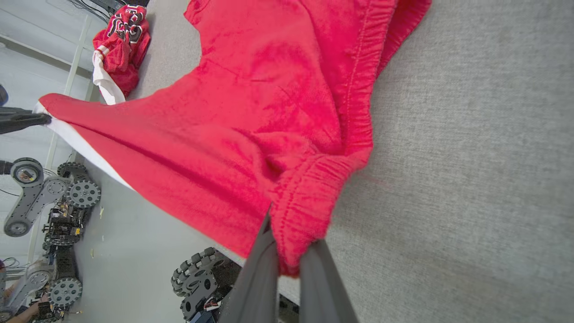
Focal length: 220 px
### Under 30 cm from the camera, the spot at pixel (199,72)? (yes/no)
yes

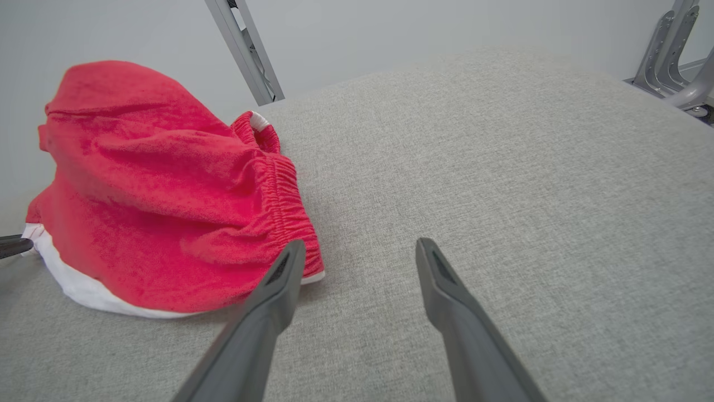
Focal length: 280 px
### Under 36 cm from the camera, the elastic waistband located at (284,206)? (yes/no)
yes

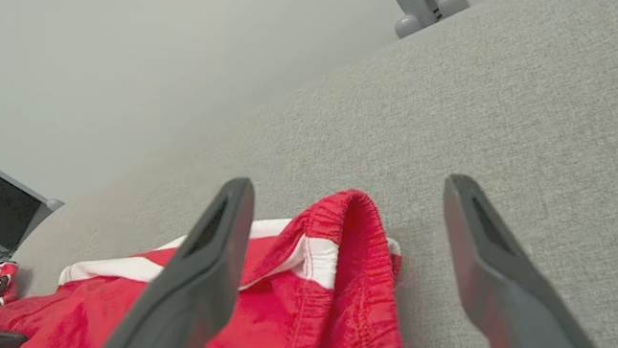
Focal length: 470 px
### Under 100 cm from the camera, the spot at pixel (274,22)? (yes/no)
yes

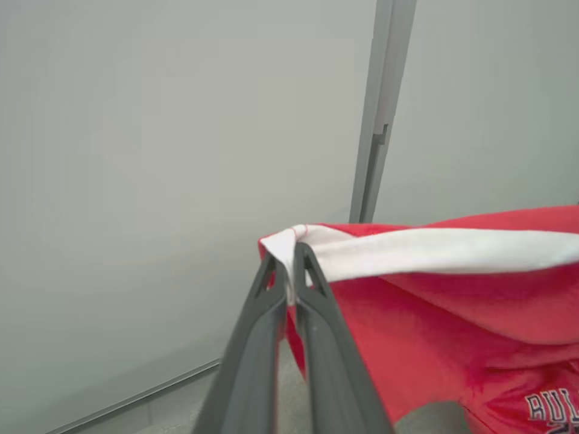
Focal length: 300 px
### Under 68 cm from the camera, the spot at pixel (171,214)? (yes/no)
yes

